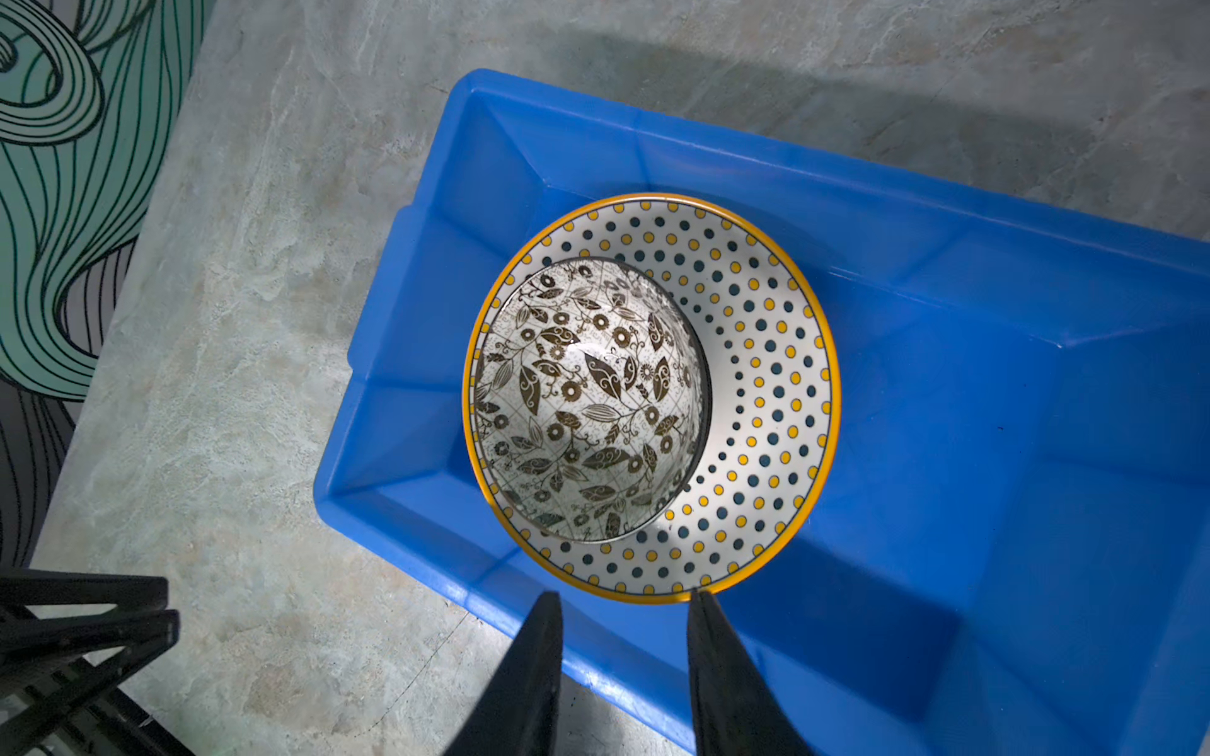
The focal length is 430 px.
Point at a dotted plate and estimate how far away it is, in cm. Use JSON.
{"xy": [741, 292], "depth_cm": 24.0}
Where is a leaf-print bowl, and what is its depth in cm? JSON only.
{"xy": [590, 416], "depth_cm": 23.6}
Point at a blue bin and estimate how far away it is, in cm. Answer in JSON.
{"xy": [980, 605], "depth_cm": 22.7}
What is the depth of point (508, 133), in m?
0.256
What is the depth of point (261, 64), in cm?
40.2
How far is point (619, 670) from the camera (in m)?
0.188
